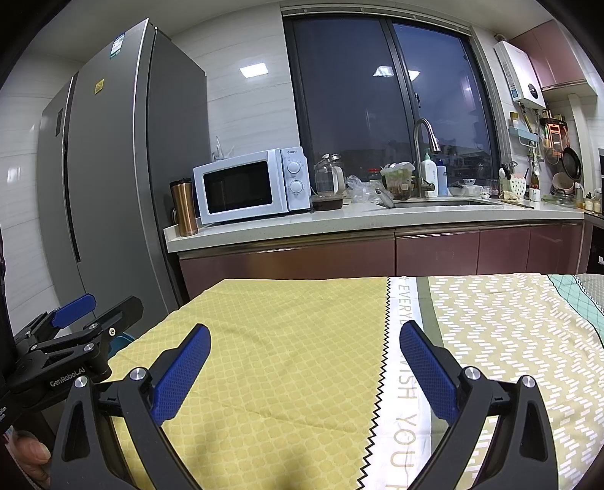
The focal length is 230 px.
Query: For this image, determine the depth of the spot at (322, 111). Give it in mm. Tell me briefly.
Result: Its depth is about 1230 millimetres.
Query: Which is nearer to us in this shot, the spot at (170, 243) or the spot at (381, 329)? Tell me briefly.
Result: The closer one is the spot at (381, 329).
Query: Give me the depth of the spot at (351, 116). Give it in mm. Tell me briefly.
Result: 1229 millimetres, roughly.
Query: Based on this photo, what's the distance between the spot at (401, 185) and the spot at (300, 207)? Give it in mm. Tell me briefly.
Result: Roughly 569 millimetres.
Query: what depth is the spot at (401, 185) at
Give it in mm. Tell me briefly.
Result: It's about 1083 millimetres away.
Query: Measure the spot at (351, 116) to the spot at (322, 111), straight line. Give it in mm. Tell me briefly.
Result: Looks like 176 millimetres.
